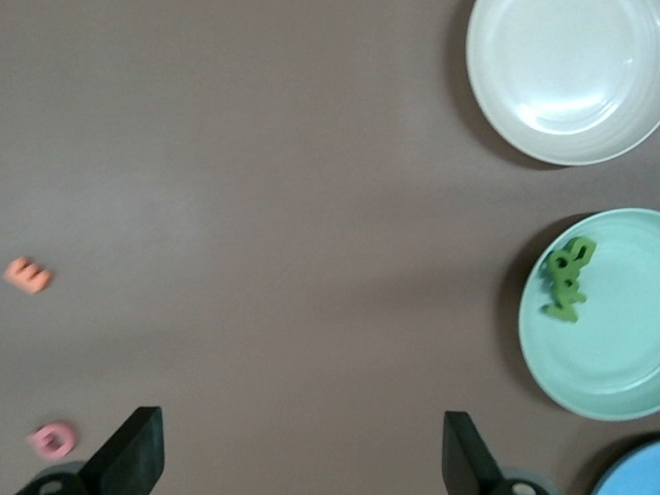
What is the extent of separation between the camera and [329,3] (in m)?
0.42

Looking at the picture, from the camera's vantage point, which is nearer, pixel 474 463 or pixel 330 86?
pixel 474 463

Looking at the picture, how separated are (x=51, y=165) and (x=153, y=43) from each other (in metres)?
0.14

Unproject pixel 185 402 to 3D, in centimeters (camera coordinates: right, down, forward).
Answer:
(-13.6, 14.6, 44.7)

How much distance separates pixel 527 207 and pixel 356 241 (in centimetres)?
16.4

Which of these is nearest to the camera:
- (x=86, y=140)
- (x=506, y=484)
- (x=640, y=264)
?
(x=506, y=484)

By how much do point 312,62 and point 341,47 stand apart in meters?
0.03

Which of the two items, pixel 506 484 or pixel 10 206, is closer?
pixel 506 484

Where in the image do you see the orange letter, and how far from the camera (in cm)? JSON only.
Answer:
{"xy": [28, 276], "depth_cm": 42.8}

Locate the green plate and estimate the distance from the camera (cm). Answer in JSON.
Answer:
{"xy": [644, 336], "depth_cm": 45.6}

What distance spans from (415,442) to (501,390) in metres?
0.10

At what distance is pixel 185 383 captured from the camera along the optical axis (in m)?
0.45

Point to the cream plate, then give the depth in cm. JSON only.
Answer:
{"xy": [576, 53], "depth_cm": 43.2}

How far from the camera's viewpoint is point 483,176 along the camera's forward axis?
44.1 cm

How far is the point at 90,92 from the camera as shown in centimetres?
41.9

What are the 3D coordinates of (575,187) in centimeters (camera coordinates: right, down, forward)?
(23.1, -5.6, 44.6)

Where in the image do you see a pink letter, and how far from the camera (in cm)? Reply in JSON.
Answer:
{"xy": [53, 440], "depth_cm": 44.4}

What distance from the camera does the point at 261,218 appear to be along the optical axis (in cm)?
43.6

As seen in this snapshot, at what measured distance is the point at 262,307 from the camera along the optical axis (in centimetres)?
44.3

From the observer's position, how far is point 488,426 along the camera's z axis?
1.516ft

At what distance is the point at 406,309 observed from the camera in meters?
0.45
